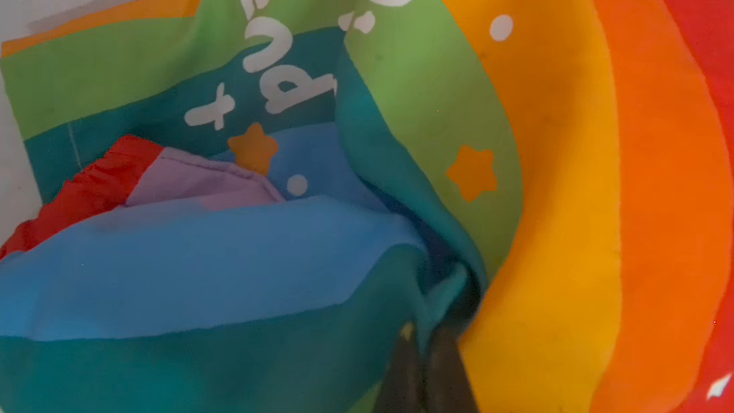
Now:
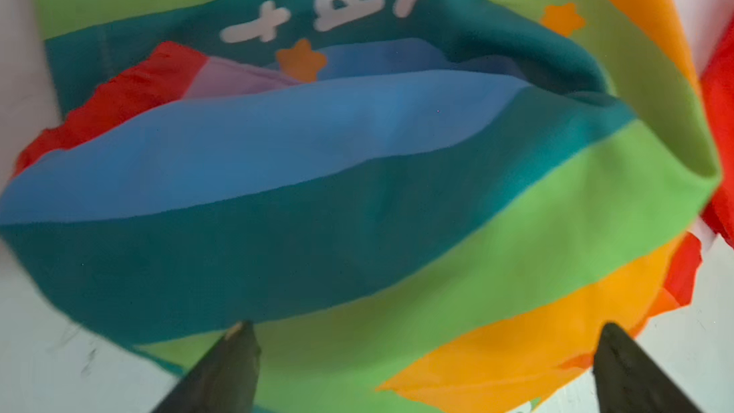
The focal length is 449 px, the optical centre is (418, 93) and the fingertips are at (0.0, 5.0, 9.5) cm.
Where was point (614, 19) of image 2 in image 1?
[514, 192]
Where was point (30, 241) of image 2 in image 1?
out of view
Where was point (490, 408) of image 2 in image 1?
out of view
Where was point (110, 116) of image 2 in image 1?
[61, 221]
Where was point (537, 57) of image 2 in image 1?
[425, 222]
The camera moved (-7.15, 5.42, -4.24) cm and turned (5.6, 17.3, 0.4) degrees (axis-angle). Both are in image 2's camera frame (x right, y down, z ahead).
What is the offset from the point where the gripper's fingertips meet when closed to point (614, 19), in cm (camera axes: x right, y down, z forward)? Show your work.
Same point in image 1: (514, 192)
Lens distortion: small
With the camera's turn undone = (514, 192) rotated by (-5.6, -17.3, -0.4) degrees = (378, 237)
Shift in x = 378 - 614 = -236 px
Pixels from centre = 378 - 418 = -40 px
Depth = (focal length · move right - pixels from centre · move ahead) / shift = (449 · (-7.15) - (-40) · (-4.24)) / (-236) = (-3210.35 - 169.6) / (-236) = -3379.95 / (-236) = 14.3 cm
Right of the camera ≈ 6.2 cm
Down from the camera ≈ -2.2 cm
From the fingertips = (right, down, depth) - fingertips = (6.2, -2.2, 14.3) - (0.0, 5.0, 9.5) = (6.2, -7.2, 4.8) cm
Would closing now pinch that exact spot? no
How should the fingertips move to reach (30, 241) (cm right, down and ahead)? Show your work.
Same point in image 1: out of view, so can't triangulate
Depth by eye ≈ 13.7 cm
Right of the camera ≈ -11.9 cm
Down from the camera ≈ 4.2 cm
From the fingertips = (right, down, depth) - fingertips = (-11.9, 4.2, 13.7) - (0.0, 5.0, 9.5) = (-11.9, -0.8, 4.2) cm
Would closing now pinch that exact spot? no
